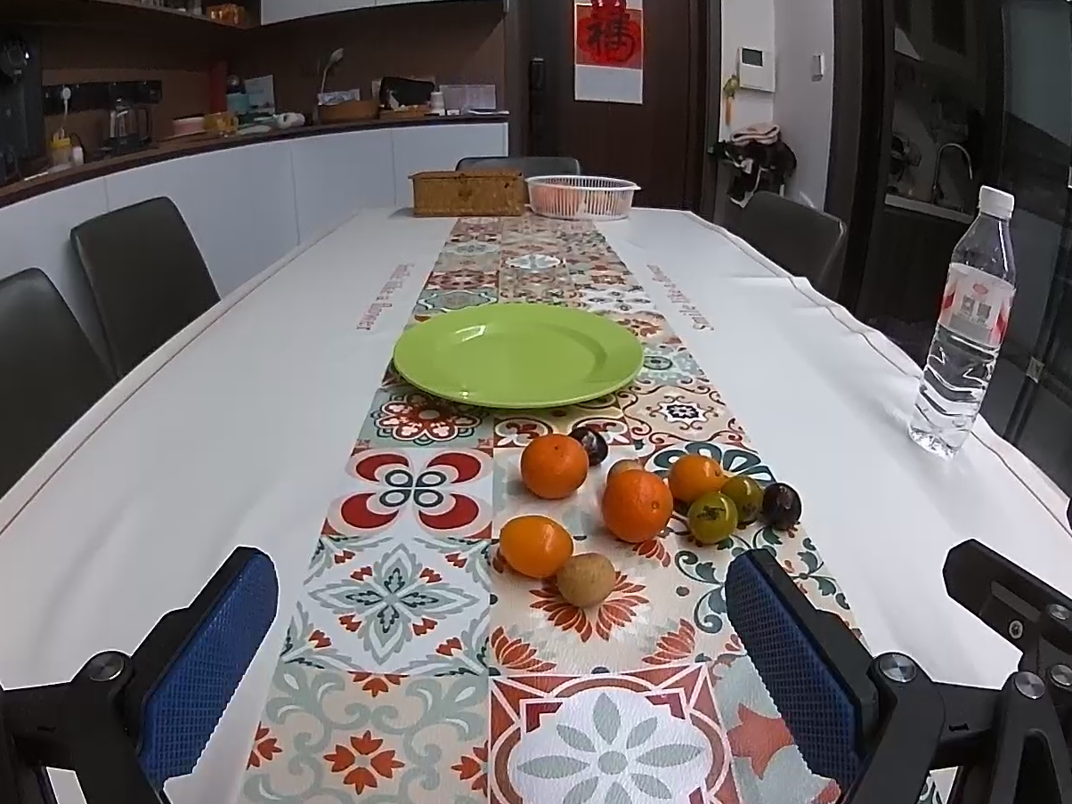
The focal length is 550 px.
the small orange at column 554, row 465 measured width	4cm.
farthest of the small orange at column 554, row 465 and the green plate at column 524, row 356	The green plate.
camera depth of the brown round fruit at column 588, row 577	24cm.
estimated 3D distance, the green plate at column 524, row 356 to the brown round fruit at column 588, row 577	29cm.
